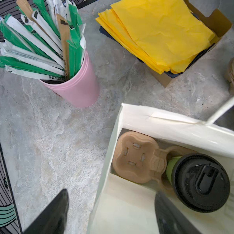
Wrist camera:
the round black plastic sip lid at x=200, y=182 left-right relation to gripper = Right
fingertip plane to the round black plastic sip lid at x=200, y=182 = 0.081 m
